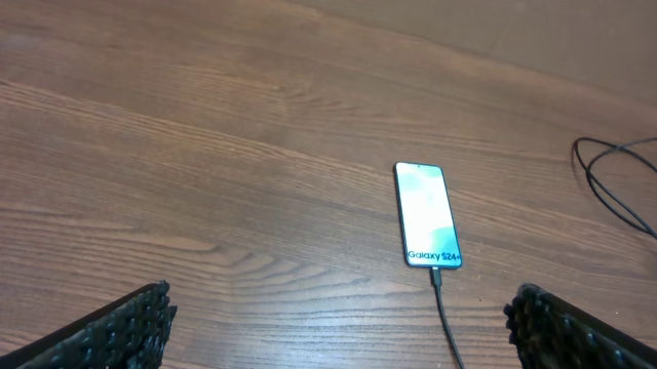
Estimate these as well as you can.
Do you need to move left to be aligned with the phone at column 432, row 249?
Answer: Nope.
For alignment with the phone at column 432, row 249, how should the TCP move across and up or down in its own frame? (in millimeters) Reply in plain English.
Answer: The alignment correction needed for the phone at column 432, row 249 in the gripper frame is 132 mm right and 190 mm down.
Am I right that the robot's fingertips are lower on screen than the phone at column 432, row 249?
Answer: Yep.
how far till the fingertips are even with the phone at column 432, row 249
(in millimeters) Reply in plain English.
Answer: The approach-axis offset between the TCP and the phone at column 432, row 249 is 277 mm.
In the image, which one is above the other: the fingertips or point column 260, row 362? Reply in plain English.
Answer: The fingertips appear above point column 260, row 362 in the image.
